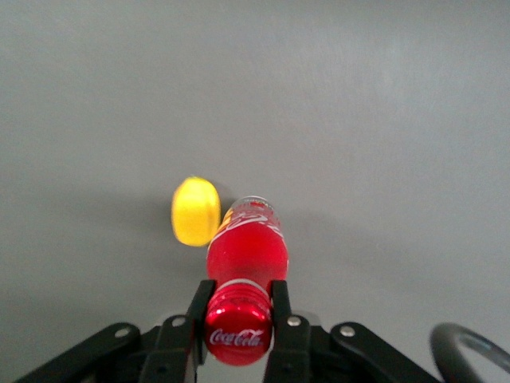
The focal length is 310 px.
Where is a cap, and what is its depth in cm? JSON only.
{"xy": [237, 331], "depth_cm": 10.7}
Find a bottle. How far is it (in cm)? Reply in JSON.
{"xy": [248, 251], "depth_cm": 15.3}
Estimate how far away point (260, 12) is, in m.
0.337
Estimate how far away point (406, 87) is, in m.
0.350
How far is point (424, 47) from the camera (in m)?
0.342
